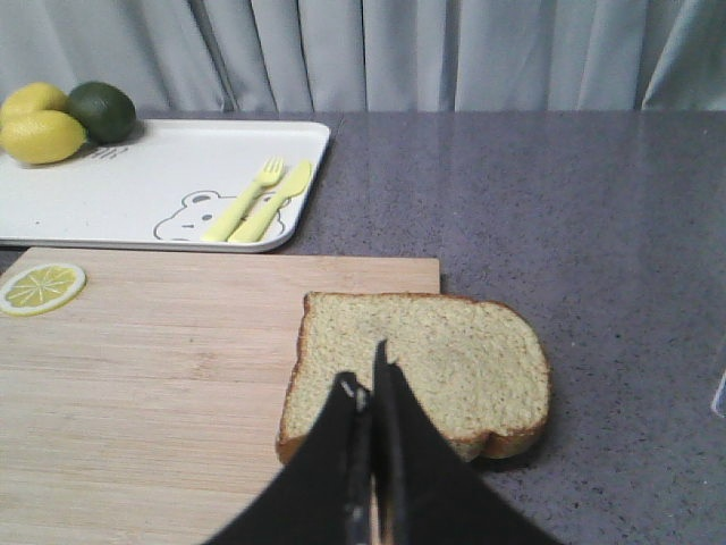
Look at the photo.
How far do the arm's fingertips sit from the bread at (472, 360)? 8.2 in
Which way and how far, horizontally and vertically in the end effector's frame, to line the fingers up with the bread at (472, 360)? 2.3 in to the right and 3.6 in down
